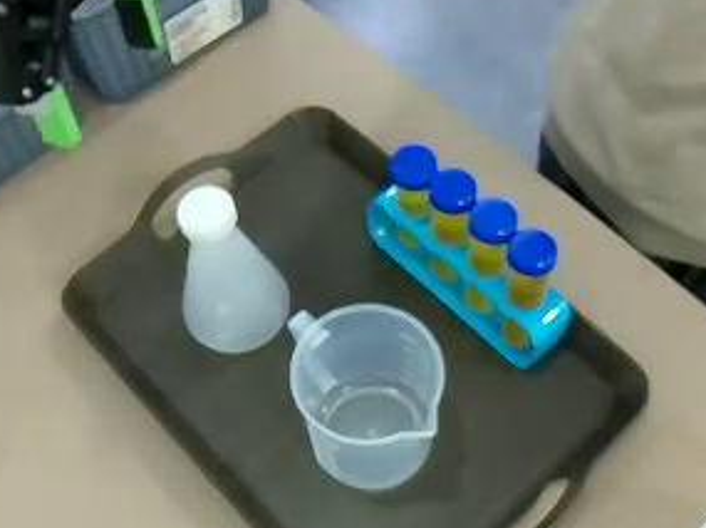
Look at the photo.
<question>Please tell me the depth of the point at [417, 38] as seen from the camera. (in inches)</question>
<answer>85.1</answer>
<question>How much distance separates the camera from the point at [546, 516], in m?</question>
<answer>0.576</answer>
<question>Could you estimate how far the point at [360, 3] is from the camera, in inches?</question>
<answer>88.1</answer>
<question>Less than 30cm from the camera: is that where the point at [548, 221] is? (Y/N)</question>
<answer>N.</answer>
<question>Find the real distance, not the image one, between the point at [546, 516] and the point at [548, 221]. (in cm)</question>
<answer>26.7</answer>
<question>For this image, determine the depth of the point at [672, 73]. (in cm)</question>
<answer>66.5</answer>
